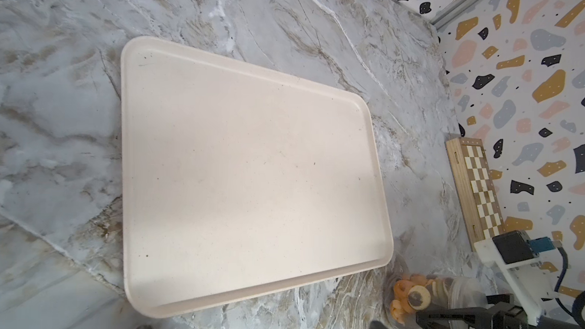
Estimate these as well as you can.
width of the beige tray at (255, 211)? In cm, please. My estimate is 27.2 cm.
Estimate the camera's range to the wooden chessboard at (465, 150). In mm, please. That's 561 mm.
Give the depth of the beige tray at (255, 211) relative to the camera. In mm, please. About 301 mm from the camera.
